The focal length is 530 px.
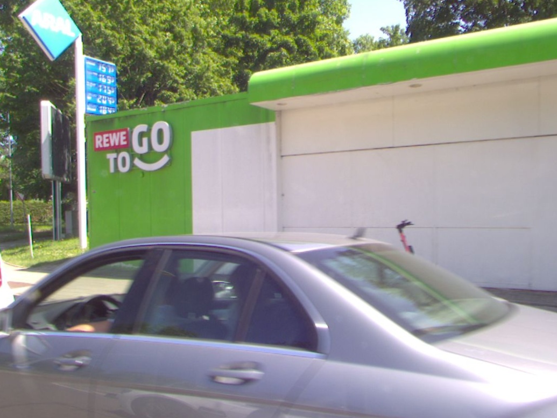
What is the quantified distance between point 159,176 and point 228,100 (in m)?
2.58

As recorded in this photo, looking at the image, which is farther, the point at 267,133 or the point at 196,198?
the point at 196,198

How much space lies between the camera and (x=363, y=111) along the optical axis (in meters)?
9.99

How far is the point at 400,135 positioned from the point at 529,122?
2.15 metres

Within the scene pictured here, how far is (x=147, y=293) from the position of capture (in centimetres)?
403

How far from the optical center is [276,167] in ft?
35.5

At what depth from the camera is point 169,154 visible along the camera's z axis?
40.7ft

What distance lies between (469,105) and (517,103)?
0.77 metres

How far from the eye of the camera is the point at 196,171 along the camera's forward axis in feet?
39.3

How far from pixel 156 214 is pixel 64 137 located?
12.2 metres

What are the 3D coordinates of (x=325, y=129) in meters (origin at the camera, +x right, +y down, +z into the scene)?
(0.92, -1.50, 10.41)

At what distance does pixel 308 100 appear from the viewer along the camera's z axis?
402 inches

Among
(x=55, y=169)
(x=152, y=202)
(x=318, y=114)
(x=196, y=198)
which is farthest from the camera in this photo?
(x=55, y=169)

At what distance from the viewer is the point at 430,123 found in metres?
9.28

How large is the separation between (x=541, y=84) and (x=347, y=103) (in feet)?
11.1

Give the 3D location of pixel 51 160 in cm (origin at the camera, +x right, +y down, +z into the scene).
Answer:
(-865, -177, 2051)

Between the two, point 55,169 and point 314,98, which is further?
point 55,169

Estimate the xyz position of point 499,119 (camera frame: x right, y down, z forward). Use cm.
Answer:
(365, -143, 866)

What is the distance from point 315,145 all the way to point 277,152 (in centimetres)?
84

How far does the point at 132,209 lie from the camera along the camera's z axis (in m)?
13.1

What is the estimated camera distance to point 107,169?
536 inches

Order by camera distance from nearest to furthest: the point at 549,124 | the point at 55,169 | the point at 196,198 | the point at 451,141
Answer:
the point at 549,124, the point at 451,141, the point at 196,198, the point at 55,169

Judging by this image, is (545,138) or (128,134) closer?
(545,138)
